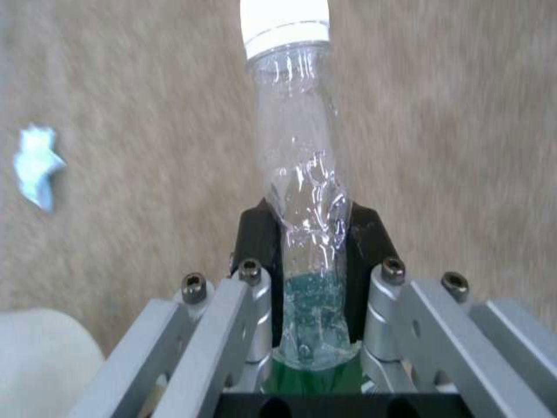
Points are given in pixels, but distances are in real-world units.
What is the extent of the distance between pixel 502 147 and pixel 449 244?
0.383ft

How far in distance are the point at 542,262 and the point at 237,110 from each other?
425 mm

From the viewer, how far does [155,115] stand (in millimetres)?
494

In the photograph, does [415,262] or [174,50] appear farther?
[174,50]

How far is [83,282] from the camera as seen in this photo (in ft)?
1.496

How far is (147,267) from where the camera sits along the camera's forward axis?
434 millimetres

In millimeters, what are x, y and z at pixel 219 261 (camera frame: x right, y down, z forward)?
(-86, 57, 409)

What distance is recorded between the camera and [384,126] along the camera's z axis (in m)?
0.394

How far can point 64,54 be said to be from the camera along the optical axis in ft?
1.919

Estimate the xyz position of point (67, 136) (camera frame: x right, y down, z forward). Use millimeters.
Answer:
(-404, -103, 533)

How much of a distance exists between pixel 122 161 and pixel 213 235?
211 millimetres

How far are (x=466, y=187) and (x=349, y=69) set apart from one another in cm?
20.2

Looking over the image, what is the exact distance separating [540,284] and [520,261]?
0.081 ft

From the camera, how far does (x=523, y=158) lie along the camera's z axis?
34.4 cm

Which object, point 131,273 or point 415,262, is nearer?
point 415,262

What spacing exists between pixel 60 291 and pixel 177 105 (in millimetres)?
302

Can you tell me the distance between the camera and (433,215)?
1.164ft

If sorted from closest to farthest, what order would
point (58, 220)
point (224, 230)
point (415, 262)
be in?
point (415, 262)
point (224, 230)
point (58, 220)

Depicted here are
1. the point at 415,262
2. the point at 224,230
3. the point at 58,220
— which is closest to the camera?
the point at 415,262

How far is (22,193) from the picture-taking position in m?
0.530

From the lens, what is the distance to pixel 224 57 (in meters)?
0.486

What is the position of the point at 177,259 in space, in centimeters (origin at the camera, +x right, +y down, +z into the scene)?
(-15.2, 5.8, 42.5)
